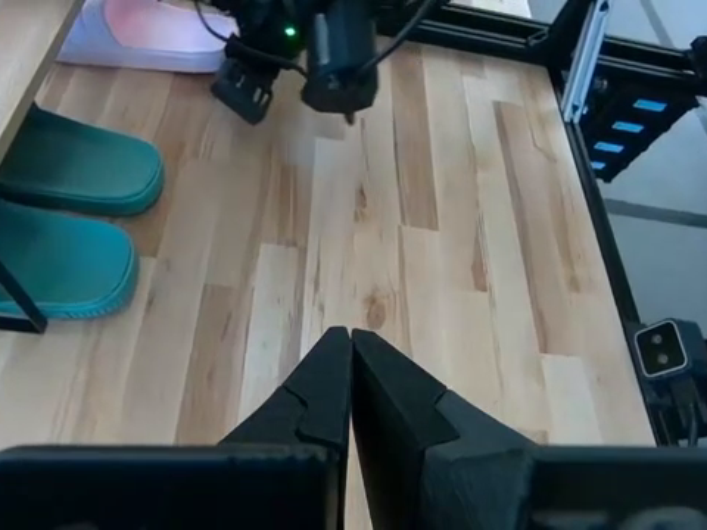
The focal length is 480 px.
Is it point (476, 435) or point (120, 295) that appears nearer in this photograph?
point (476, 435)

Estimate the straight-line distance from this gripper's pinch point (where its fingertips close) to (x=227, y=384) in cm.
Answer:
28.7

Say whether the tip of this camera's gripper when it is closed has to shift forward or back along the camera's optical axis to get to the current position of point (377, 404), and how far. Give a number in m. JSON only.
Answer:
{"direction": "back", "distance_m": 0.030}

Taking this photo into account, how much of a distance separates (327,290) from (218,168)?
168 millimetres

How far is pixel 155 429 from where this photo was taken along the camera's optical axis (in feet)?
1.112

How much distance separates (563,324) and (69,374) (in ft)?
1.431

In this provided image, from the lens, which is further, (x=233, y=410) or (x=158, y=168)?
(x=158, y=168)

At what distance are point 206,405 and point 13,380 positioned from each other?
142 mm

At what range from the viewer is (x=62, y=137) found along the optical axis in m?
0.413

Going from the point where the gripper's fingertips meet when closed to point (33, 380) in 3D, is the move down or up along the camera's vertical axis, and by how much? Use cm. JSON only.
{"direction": "down", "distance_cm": 6.6}

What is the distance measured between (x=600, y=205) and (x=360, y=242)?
29.9 cm

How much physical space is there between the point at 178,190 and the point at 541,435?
390mm

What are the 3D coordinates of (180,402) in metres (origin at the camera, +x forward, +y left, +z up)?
(0.352, 0.132, -0.105)

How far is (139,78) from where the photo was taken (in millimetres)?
506

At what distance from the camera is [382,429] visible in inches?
3.08

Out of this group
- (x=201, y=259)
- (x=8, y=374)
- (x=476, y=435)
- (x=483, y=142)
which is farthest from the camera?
(x=483, y=142)

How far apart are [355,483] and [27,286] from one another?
29.0 centimetres

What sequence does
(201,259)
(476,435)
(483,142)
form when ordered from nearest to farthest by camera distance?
(476,435)
(201,259)
(483,142)

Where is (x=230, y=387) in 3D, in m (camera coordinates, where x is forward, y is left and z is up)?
(0.367, 0.097, -0.097)

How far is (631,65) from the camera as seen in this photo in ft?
2.307

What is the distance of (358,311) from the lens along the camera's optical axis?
16.87 inches

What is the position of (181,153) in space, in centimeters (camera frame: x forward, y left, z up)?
(46.8, 17.3, 11.2)

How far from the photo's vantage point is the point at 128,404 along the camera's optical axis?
0.342 meters

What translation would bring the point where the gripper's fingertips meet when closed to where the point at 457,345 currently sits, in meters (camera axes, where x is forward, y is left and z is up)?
(0.326, -0.091, -0.052)

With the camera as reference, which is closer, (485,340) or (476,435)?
(476,435)

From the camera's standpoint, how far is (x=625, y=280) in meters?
0.521

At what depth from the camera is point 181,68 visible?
20.36 inches
